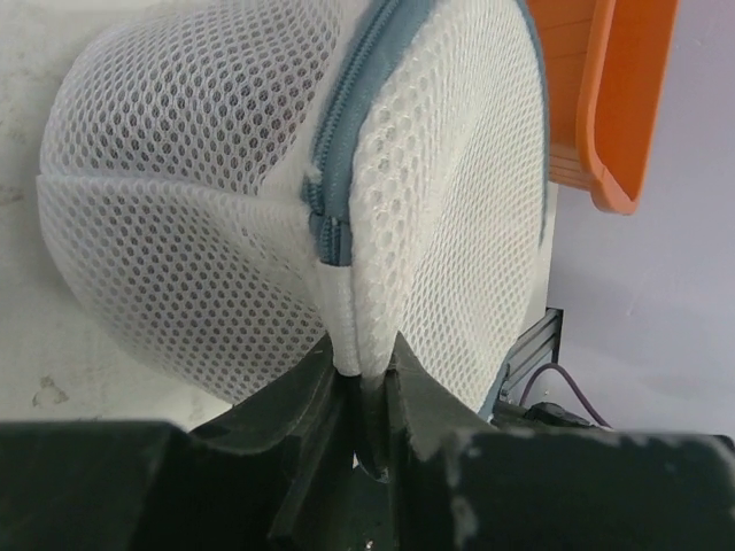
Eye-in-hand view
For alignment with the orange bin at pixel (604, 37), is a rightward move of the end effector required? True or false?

True.

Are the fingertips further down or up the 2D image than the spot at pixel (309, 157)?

Down.

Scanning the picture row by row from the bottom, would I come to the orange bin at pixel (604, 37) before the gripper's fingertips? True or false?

False.

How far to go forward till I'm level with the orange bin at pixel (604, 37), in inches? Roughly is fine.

11 in.

